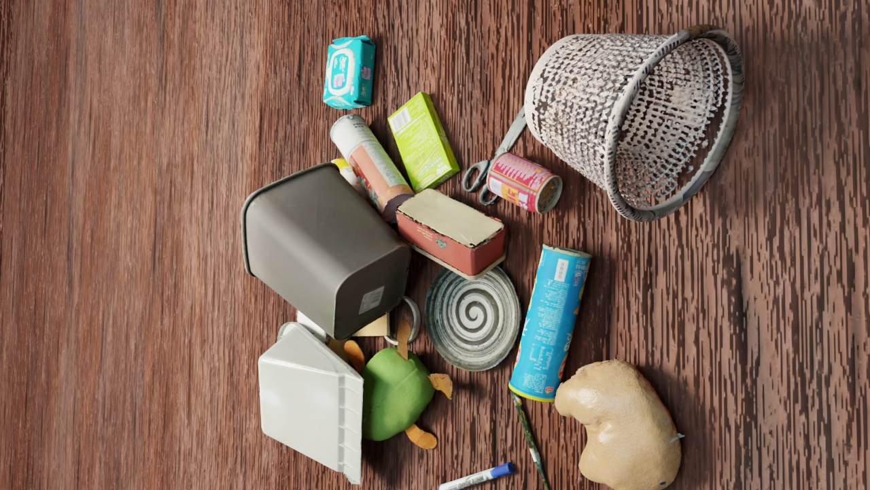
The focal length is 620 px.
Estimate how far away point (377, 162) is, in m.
1.049
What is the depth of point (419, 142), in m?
1.046
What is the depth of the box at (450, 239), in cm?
96.3
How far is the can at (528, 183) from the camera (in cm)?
91.1
